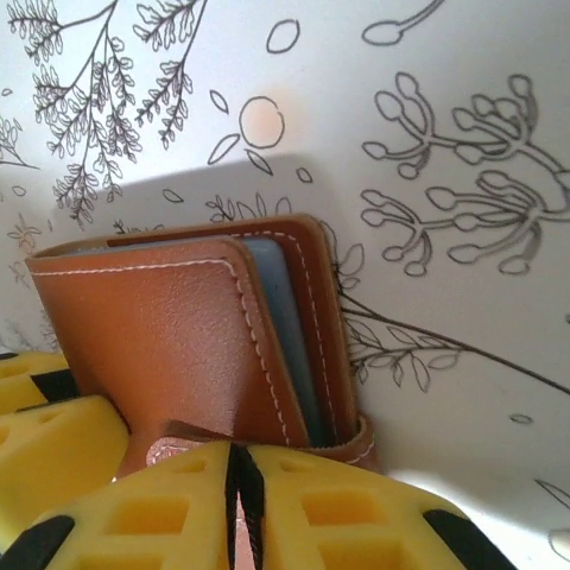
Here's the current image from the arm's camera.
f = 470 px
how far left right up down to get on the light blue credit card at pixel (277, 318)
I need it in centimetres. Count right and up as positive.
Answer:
[0.5, 3.2]
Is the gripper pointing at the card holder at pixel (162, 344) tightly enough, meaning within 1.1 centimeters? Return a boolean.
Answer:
false
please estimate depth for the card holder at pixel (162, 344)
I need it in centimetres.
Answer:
9.6
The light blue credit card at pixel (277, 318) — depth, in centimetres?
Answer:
8.2
